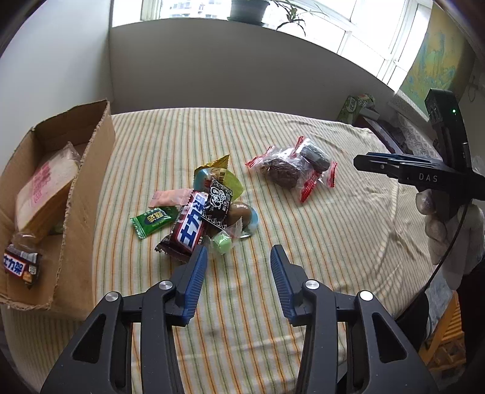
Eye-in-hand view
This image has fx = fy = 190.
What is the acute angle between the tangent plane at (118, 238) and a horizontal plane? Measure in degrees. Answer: 0 deg
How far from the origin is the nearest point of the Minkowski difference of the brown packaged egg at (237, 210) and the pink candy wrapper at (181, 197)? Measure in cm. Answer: 3.7 cm
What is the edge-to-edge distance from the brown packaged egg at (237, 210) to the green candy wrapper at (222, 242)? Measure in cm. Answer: 1.3 cm
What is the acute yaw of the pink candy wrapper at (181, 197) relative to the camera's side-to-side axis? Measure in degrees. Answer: 7 deg
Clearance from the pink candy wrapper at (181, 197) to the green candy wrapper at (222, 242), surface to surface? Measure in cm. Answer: 4.0 cm
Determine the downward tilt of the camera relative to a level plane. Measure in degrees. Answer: 51 deg
